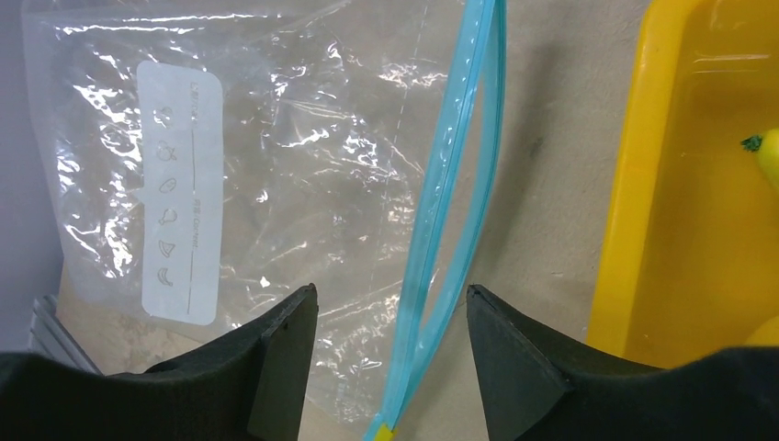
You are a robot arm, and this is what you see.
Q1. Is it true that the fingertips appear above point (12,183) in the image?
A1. no

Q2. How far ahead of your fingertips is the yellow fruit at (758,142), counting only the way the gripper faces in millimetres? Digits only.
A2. 25

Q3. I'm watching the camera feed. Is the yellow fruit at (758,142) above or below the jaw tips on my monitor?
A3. above

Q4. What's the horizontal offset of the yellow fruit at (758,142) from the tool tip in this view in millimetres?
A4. right by 120

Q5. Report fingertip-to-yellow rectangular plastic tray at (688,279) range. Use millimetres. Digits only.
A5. 126

